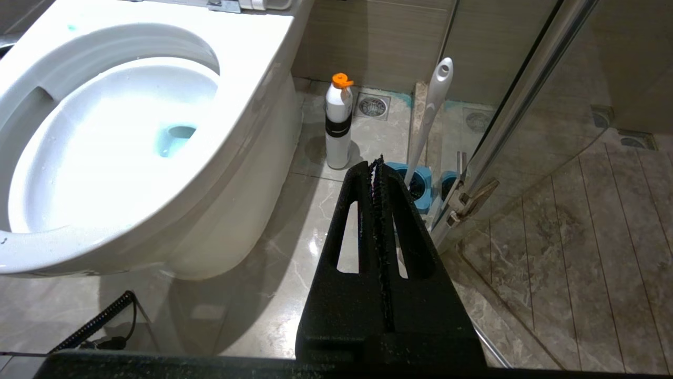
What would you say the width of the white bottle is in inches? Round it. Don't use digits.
Two inches
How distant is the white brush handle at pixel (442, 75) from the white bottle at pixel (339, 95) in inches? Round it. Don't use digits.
Twelve inches
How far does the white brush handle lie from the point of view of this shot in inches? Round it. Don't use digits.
Seventeen inches
